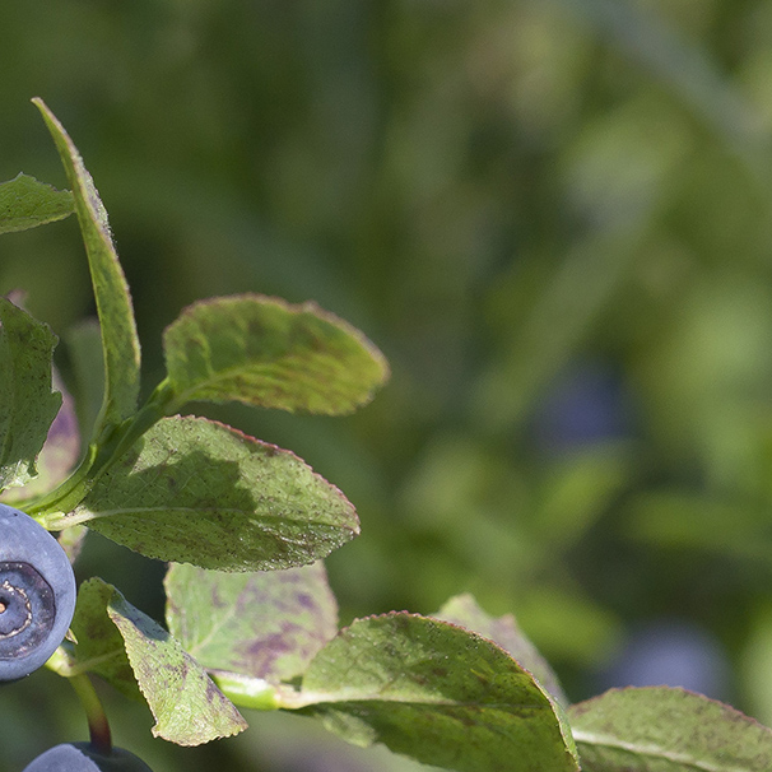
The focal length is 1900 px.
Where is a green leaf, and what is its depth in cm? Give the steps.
Location: (103, 284)
Opposite edges: (37, 98), (129, 415)
Apparent span = √((129 - 37)² + (415 - 98)²) = 330 px
True span ≈ 1.2 cm
Depth = focal length · true span / apparent span = 1900 · 1.2 / 330 = 6.9 cm
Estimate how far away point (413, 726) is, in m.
0.079
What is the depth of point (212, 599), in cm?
8.3
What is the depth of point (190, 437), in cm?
7.2
